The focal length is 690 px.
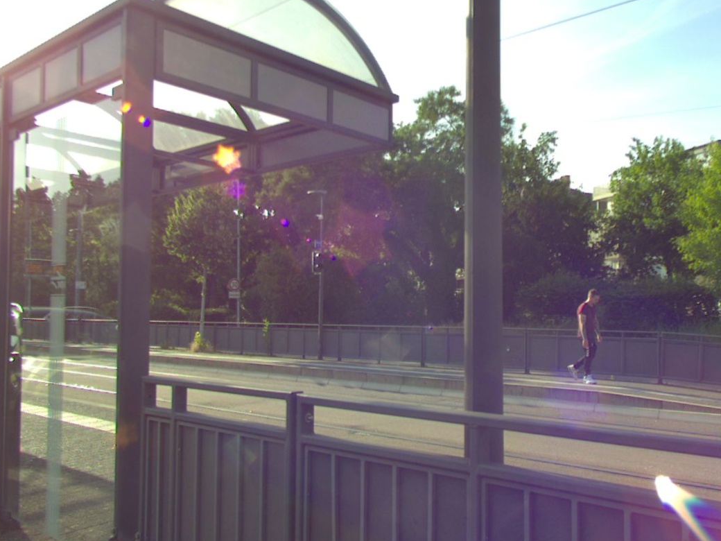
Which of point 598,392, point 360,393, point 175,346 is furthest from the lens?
point 175,346

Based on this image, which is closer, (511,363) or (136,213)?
(136,213)

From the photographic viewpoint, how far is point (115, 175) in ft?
9.91

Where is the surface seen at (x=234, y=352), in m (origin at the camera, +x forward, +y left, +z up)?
(21.68, 3.93, -2.50)

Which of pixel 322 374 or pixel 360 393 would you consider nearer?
pixel 360 393

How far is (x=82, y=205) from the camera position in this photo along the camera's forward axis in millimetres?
7102

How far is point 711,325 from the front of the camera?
72.9ft

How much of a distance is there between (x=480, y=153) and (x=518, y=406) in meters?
10.2

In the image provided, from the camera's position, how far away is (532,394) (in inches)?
455

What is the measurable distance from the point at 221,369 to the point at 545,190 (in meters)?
21.7

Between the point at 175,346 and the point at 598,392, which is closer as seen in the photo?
the point at 598,392

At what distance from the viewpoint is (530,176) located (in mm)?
39989

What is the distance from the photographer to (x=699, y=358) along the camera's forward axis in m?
12.4

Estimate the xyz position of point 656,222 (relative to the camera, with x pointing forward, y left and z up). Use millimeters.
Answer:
(30484, -13177, 2094)

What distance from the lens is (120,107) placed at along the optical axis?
306 cm

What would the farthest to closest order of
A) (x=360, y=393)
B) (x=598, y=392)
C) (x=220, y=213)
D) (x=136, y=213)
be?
(x=220, y=213)
(x=360, y=393)
(x=598, y=392)
(x=136, y=213)

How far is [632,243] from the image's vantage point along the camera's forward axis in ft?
99.8

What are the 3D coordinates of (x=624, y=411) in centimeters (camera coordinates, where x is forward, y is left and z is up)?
(1039, -403, -209)

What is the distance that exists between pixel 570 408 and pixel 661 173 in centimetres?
2363

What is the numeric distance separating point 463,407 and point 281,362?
24.6 ft

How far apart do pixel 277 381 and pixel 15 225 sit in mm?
12122

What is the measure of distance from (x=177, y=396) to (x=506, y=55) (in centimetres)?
1198

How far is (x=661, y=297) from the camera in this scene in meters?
23.2
